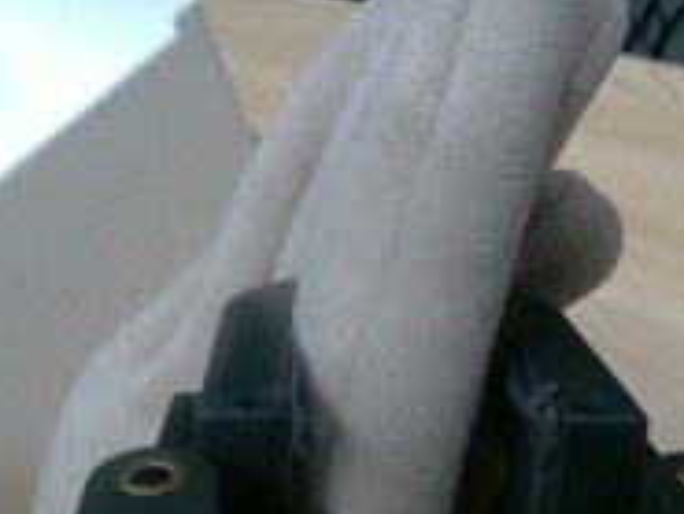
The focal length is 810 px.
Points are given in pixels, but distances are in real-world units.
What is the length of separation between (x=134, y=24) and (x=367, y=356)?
0.259 m

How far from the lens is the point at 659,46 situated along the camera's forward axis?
4.640ft

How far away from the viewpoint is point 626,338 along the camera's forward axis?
12.43 inches

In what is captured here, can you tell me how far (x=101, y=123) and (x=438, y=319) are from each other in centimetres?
20.1

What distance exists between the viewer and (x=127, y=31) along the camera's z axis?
1.040 feet

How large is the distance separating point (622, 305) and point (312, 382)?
0.269m

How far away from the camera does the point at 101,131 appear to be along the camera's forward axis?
257 mm

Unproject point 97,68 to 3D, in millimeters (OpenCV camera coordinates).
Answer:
(-109, -84, 360)

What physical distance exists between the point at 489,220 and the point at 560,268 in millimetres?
32

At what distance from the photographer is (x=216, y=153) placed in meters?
0.298

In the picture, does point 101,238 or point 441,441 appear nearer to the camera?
point 441,441

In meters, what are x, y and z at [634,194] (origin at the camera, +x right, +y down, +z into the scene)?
(0.130, -0.027, 0.367)

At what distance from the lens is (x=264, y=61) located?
52.4 centimetres

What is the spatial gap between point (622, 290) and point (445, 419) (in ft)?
0.890

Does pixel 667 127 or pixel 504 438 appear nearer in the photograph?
pixel 504 438

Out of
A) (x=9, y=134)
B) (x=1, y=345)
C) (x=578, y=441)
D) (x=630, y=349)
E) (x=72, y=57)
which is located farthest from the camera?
(x=9, y=134)

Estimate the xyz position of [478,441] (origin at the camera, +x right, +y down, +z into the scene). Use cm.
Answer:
(1.5, 2.0, 8.7)

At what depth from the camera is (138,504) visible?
65mm

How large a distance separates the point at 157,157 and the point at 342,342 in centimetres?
20.9

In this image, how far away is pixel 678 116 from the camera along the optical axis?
0.395m

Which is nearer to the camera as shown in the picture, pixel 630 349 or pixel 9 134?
pixel 630 349

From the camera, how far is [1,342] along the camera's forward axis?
0.254 m

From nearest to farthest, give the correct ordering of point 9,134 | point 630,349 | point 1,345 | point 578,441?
point 578,441, point 1,345, point 630,349, point 9,134
